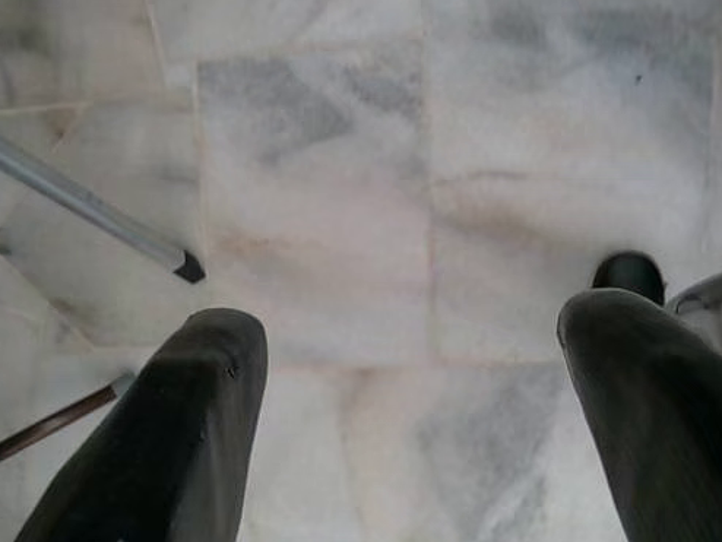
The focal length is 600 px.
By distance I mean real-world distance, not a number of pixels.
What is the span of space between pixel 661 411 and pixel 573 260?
1.884ft

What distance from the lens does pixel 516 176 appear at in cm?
61.6

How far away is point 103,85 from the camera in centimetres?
73.1

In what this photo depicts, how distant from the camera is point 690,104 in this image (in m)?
0.566

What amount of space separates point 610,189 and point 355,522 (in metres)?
0.481

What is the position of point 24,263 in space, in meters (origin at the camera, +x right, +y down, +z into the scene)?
(-0.449, -0.009, 0.805)

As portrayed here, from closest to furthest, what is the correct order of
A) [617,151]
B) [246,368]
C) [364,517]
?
[246,368], [617,151], [364,517]

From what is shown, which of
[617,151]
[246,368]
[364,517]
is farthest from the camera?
[364,517]

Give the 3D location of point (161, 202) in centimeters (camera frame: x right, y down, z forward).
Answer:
(-23.8, -8.2, 72.4)

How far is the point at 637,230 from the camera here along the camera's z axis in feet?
1.941

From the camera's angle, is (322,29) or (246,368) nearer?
(246,368)

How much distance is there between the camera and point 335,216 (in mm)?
671

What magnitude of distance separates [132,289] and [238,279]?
0.493 ft

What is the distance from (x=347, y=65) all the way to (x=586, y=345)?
61.1 centimetres

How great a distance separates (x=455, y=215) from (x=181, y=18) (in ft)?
1.270

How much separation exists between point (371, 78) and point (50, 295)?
0.511 metres

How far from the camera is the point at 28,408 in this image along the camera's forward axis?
836 millimetres

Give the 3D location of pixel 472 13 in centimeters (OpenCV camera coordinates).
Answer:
(11.5, -26.3, 61.3)

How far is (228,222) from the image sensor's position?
704 mm

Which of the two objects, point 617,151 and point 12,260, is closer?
point 617,151

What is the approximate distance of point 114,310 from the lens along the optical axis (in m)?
0.766

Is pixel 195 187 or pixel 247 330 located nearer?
pixel 247 330

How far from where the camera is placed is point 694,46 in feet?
1.840
